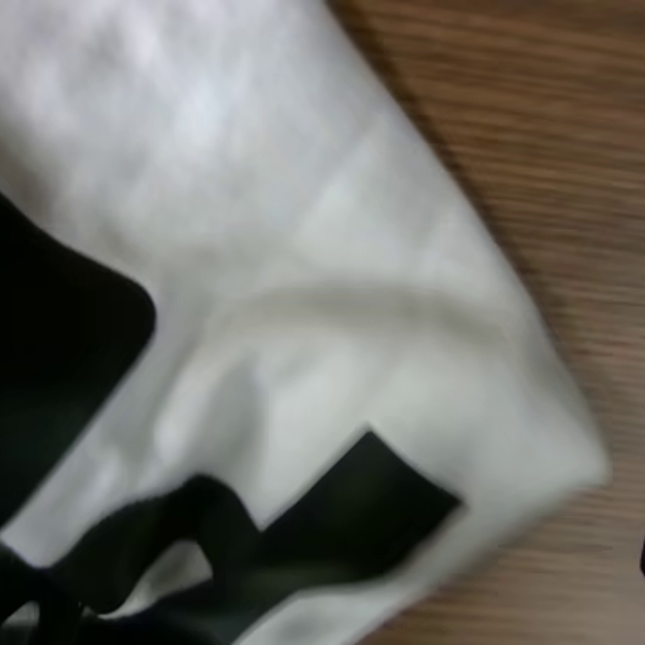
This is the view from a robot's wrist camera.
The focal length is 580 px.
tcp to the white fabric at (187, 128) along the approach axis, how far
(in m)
0.036
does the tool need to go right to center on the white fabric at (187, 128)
no
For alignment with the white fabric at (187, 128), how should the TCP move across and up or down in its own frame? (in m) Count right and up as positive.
[-0.034, 0.059]
